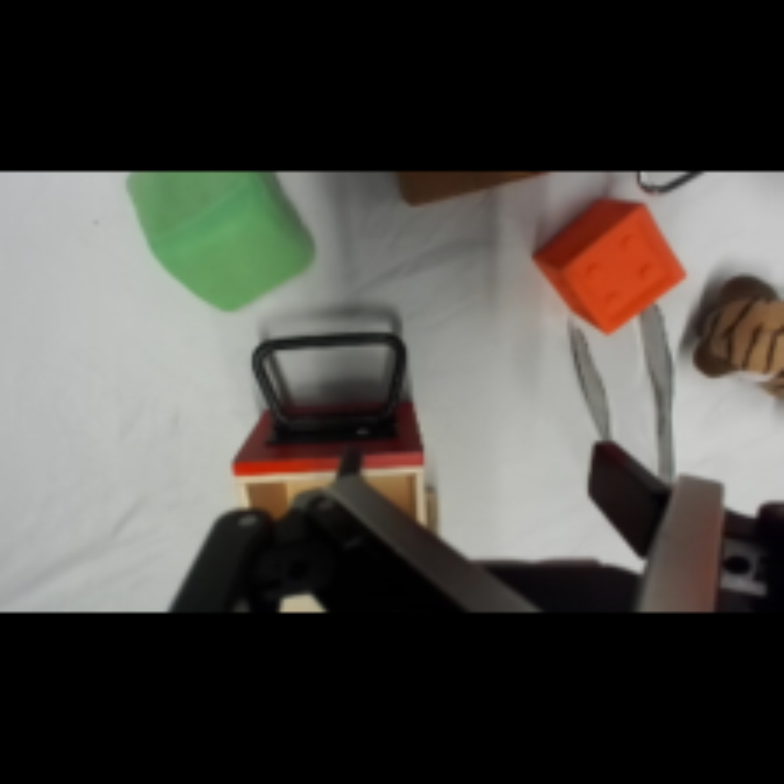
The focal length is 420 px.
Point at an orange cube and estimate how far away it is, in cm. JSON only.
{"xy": [614, 264], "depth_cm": 25.2}
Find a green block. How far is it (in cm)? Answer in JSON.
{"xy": [232, 239], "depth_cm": 24.3}
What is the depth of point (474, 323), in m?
0.32
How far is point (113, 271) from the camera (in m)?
0.29
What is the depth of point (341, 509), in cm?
10.2
